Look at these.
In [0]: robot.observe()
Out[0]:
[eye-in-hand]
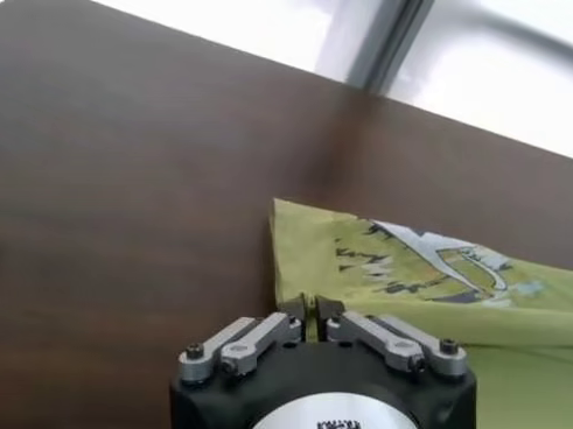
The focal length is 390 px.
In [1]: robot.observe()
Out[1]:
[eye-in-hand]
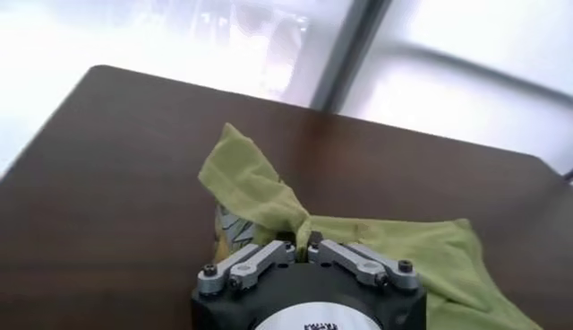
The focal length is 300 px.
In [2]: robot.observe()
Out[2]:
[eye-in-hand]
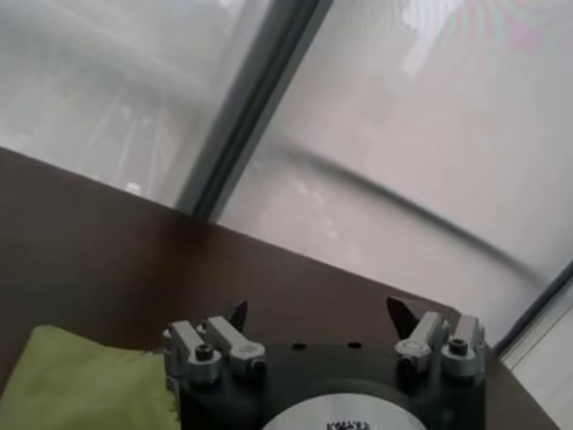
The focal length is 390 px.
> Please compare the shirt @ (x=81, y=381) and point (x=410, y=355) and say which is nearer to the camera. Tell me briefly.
Comparing the shirt @ (x=81, y=381) with point (x=410, y=355), the nearer to the camera is point (x=410, y=355).
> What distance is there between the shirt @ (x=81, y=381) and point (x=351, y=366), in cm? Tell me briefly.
The distance of the shirt @ (x=81, y=381) from point (x=351, y=366) is about 27.1 centimeters.
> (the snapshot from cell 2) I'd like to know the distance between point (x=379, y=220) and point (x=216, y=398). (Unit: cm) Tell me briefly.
Between point (x=379, y=220) and point (x=216, y=398), the distance is 84.4 centimeters.
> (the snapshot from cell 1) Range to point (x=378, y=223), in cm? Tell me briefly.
The camera is separated from point (x=378, y=223) by 44.9 centimeters.
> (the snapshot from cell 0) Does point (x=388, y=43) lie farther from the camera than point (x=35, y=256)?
Yep.
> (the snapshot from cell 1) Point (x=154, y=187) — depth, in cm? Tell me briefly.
Along the camera's viewing axis, point (x=154, y=187) is 38.6 centimeters out.
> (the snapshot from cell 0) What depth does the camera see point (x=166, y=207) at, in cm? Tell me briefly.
Point (x=166, y=207) lies at roughly 31.2 centimeters from the camera.
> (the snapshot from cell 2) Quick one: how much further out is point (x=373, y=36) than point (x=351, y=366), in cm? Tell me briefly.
Subtracting the depth of point (x=351, y=366) from that of point (x=373, y=36) gives 58.7 centimeters.
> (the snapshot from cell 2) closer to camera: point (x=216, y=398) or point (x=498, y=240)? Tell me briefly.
In the depth comparison of point (x=216, y=398) and point (x=498, y=240), the closer one is point (x=216, y=398).
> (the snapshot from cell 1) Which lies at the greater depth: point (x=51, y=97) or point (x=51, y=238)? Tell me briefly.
When point (x=51, y=97) and point (x=51, y=238) are compared by camera distance, the farther is point (x=51, y=97).
